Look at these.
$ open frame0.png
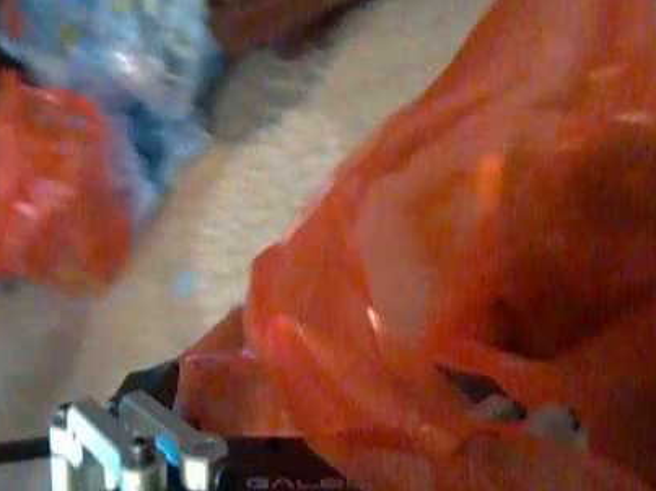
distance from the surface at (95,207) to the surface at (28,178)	133 mm
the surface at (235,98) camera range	1110 mm
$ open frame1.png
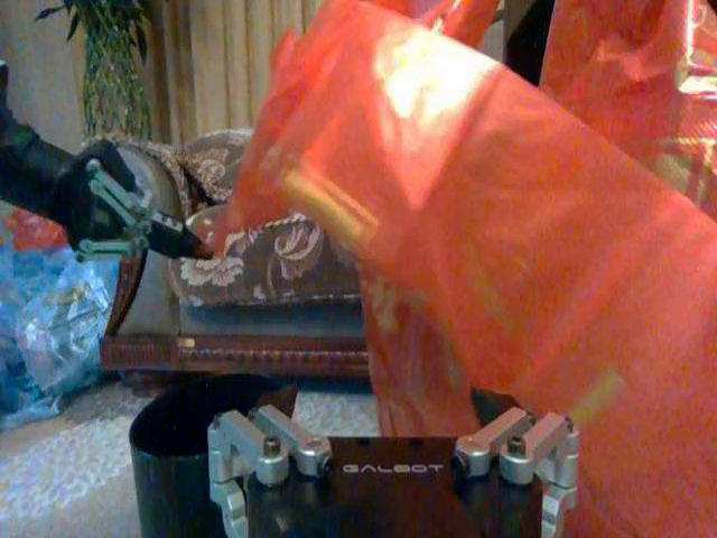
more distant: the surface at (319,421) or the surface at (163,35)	the surface at (163,35)
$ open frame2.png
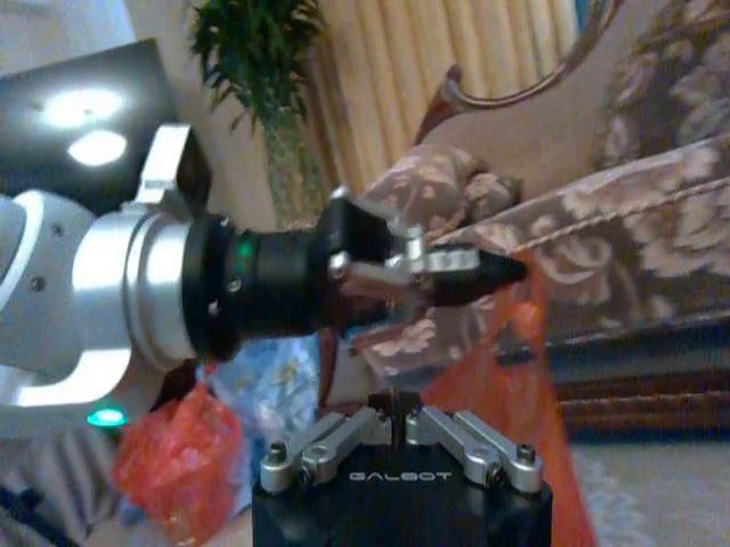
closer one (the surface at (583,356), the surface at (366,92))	the surface at (583,356)
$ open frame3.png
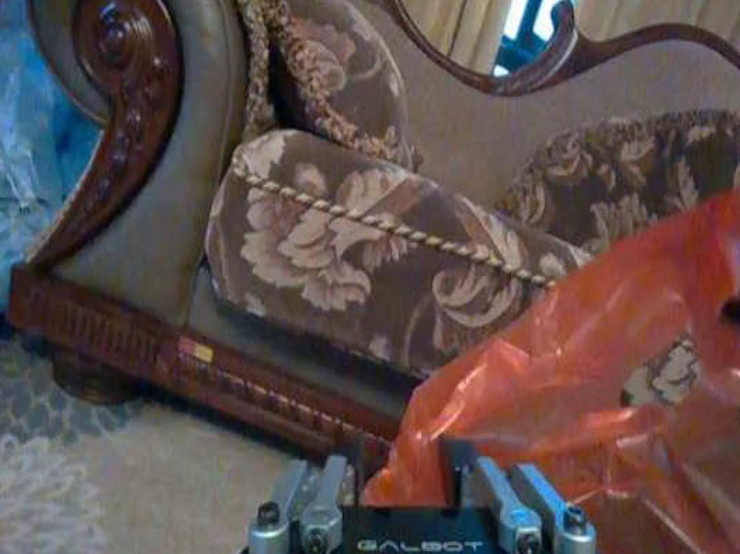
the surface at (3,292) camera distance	756 mm
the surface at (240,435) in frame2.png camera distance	1205 mm
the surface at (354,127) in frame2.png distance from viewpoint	2661 mm
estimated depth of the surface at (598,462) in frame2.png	835 mm
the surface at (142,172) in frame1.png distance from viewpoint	1064 mm
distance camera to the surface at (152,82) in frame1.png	2541 mm
